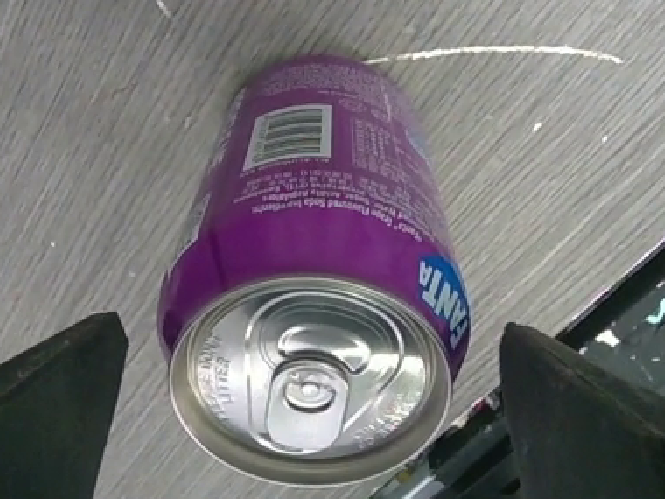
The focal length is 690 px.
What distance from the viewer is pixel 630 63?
211mm

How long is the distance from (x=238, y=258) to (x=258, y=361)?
0.065ft

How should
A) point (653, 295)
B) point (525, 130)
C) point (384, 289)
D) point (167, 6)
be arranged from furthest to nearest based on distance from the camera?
point (653, 295)
point (525, 130)
point (167, 6)
point (384, 289)

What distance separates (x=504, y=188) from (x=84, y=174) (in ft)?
0.47

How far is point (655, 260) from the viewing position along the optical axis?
25.2cm

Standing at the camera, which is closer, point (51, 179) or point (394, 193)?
point (394, 193)

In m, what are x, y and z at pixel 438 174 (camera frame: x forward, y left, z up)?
(0.231, -0.035, 0.025)

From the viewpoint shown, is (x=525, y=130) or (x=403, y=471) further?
(x=403, y=471)

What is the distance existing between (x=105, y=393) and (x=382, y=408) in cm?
5.4

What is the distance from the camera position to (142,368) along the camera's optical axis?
27.8cm

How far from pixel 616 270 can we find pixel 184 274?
18.1 cm

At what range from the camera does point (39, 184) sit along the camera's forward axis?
233mm

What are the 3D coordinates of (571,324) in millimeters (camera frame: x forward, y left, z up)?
(268, -93, -29)

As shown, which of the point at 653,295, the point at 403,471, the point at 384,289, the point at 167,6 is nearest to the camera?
the point at 384,289

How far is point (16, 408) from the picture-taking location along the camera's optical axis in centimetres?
9.5

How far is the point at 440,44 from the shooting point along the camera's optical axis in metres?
0.21

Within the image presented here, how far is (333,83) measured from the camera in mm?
180

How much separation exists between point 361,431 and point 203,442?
0.03 m

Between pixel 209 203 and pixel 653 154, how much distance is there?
0.16 meters

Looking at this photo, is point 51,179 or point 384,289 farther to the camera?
point 51,179

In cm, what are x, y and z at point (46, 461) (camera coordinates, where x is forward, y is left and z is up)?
(10.6, 4.5, -3.3)

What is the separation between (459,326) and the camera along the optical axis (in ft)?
0.44

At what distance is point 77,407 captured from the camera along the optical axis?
0.388 ft
